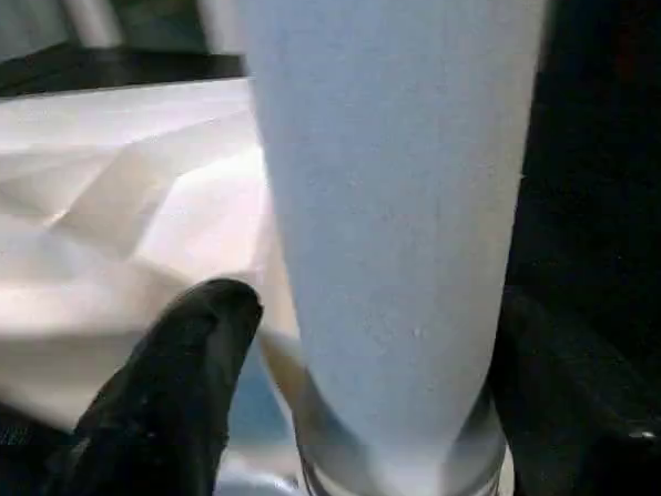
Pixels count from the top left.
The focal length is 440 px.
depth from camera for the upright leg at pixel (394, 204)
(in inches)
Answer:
Roughly 2.0 in.
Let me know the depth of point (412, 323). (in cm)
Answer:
6.1 cm from the camera.
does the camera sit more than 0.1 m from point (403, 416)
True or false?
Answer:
False
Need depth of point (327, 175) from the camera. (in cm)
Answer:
The depth is 5.2 cm.
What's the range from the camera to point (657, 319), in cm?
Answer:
Roughly 17.4 cm from the viewpoint.
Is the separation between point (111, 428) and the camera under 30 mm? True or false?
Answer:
False
